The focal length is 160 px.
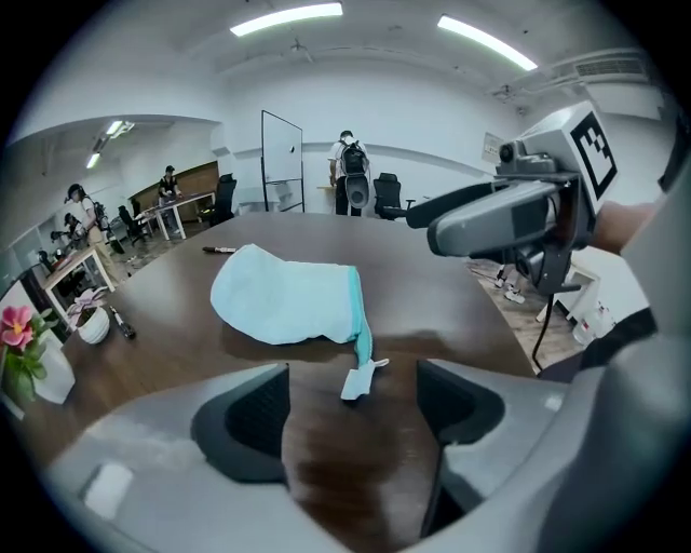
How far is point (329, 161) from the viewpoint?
2.387m

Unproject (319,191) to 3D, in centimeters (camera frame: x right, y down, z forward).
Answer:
(-57.6, -166.1, 273.0)

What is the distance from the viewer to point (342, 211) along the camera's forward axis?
2.394 metres

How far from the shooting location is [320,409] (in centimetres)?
10.8

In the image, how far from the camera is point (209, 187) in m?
2.549

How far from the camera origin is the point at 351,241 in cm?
39.1

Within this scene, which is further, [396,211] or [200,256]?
[396,211]

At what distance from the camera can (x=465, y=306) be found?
0.218m

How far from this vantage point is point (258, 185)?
8.314ft

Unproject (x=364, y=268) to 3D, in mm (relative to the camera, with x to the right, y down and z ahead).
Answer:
(25, -25, 288)

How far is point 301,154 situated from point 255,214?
8.369 feet

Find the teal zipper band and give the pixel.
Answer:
(358, 325)

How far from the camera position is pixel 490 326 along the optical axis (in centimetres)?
18.4

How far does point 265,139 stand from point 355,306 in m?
2.257

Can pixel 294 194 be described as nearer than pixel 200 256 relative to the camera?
No

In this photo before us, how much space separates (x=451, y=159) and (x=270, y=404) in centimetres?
354.9

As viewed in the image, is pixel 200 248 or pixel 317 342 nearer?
pixel 317 342

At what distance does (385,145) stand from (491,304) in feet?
9.948
